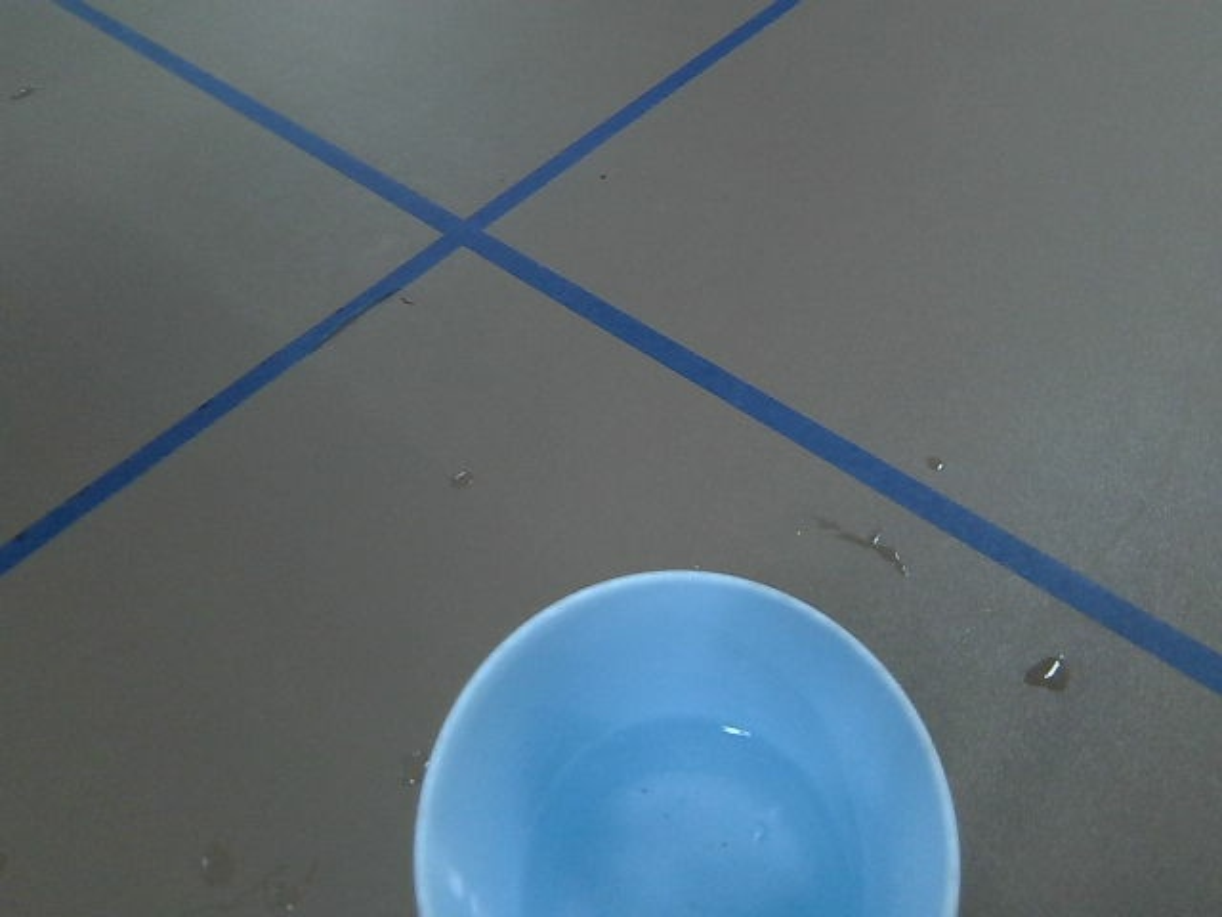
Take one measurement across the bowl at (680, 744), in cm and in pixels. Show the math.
True span ≈ 7.3 cm
Opposite edges: (436, 744), (930, 744)
Apparent span = 930 - 436 = 494 px
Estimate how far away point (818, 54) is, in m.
0.385
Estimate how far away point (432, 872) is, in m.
0.125
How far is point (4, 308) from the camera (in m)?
0.331
